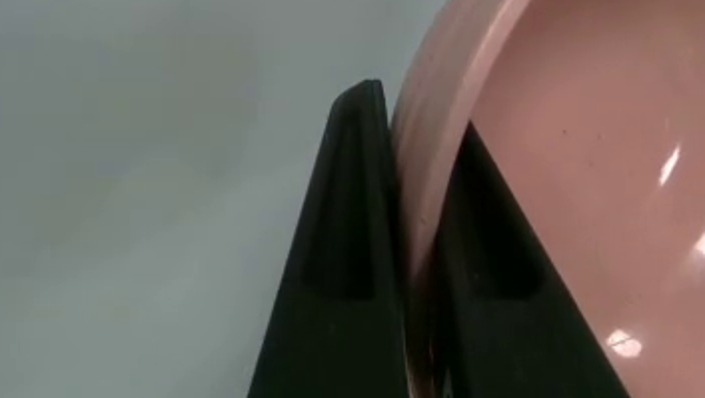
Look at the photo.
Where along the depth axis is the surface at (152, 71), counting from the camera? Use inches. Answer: 8.3
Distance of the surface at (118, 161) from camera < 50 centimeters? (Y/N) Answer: Y
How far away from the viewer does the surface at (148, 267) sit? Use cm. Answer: 28.6
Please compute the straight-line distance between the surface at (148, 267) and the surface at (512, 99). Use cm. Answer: 19.8
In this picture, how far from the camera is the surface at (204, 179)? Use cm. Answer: 27.4
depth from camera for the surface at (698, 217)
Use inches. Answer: 6.5
